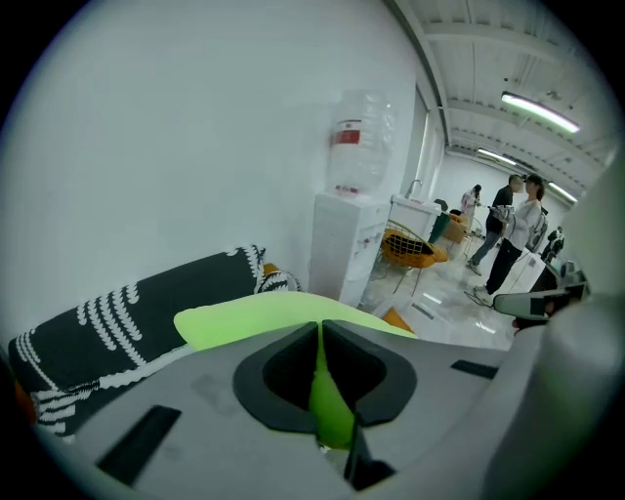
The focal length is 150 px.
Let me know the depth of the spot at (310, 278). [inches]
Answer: around 39.2 in
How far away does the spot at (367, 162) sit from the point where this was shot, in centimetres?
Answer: around 55.2 cm
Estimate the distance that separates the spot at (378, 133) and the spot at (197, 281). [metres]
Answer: around 0.900 m
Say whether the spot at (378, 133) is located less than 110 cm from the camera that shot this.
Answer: yes
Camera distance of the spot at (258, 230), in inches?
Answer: around 23.4 in
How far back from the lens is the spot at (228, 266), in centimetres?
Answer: around 49.5 cm
